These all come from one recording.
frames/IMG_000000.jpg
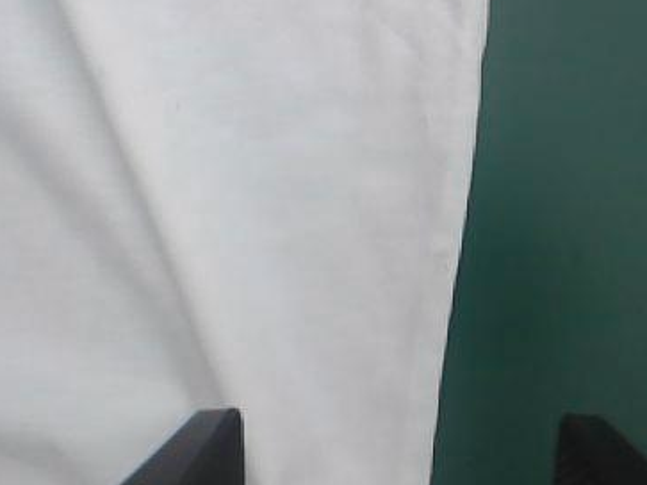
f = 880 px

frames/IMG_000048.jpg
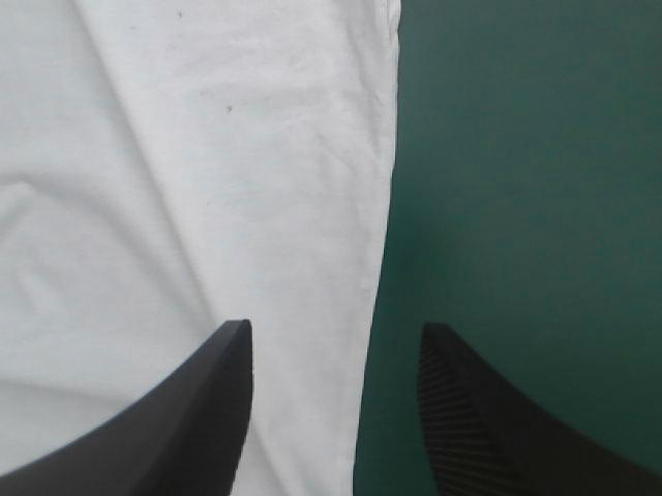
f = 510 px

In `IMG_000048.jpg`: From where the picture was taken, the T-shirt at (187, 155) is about 26.5 cm away.
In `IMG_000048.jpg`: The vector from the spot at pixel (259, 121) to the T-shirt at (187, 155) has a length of 4.1 cm.
